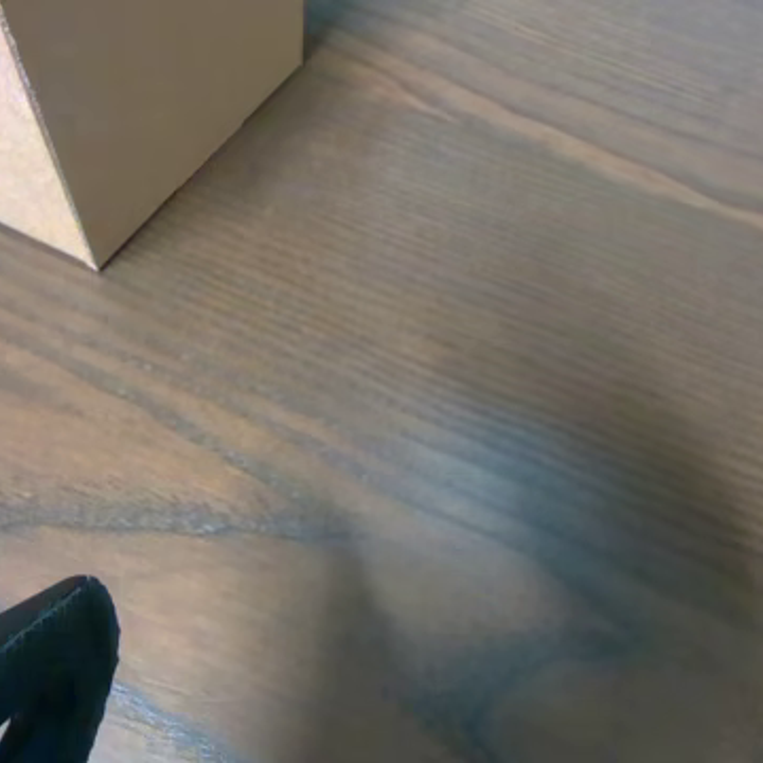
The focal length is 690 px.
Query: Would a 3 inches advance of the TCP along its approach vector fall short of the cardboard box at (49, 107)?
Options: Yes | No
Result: Yes
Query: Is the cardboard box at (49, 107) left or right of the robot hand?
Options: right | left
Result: left
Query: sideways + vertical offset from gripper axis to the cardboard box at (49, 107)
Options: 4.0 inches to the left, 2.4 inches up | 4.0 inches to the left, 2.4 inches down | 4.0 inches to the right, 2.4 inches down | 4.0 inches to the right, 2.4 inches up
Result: 4.0 inches to the left, 2.4 inches up
